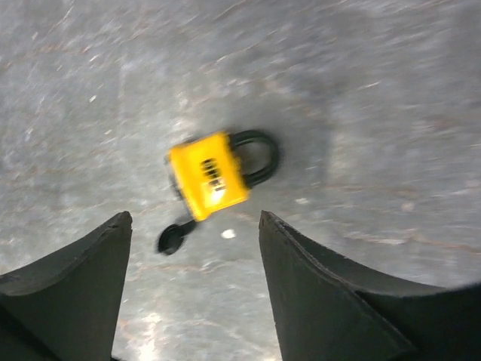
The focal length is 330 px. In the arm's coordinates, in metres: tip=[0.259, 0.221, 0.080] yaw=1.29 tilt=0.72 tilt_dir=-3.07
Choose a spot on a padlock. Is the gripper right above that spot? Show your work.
Padlock: at (209, 176)
Spot straight below the gripper: (217, 193)
Offset right in the image ≈ -0.005 m
Offset up in the image ≈ 0.010 m
Image right, in the arm's axes = (cos(yaw), sin(yaw)) = (cos(1.29), sin(1.29)) = (0.277, 0.961)
Image up, in the arm's axes = (-sin(yaw), cos(yaw)) = (-0.961, 0.277)
Move = offset right × image right + offset up × image up = -0.005 × (0.277, 0.961) + 0.010 × (-0.961, 0.277) = (-0.011, -0.002) m
New position = tip + move = (0.259, 0.221) + (-0.011, -0.002) = (0.248, 0.219) m
Length of the move = √((-0.011)² + (-0.002)²) = 0.011 m
Lined up (within 0.02 m)? 0.011 < 0.02, so yes
